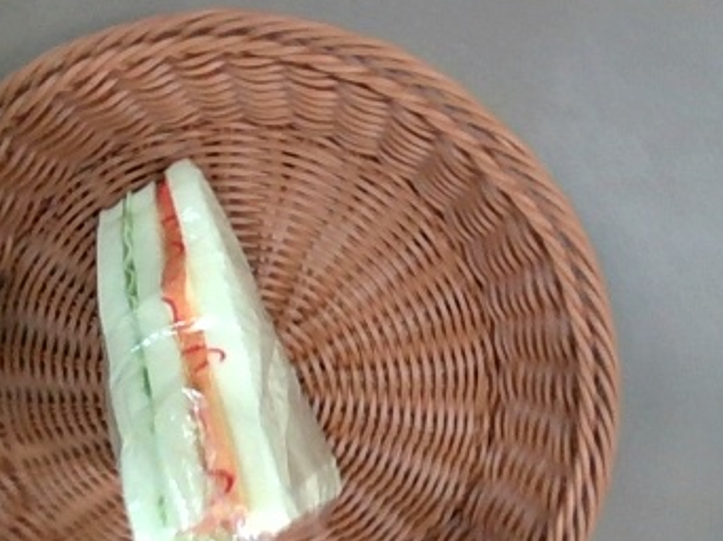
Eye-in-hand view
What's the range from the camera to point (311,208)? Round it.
It's 33 cm away.
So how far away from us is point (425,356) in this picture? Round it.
Maybe 35 cm.
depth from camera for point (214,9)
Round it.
28 cm from the camera.
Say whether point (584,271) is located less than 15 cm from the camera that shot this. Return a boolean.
False
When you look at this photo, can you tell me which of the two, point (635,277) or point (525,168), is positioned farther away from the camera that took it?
Point (635,277) is further away.
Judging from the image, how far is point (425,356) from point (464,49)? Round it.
Around 13 cm.
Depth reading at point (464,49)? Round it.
About 34 cm from the camera.
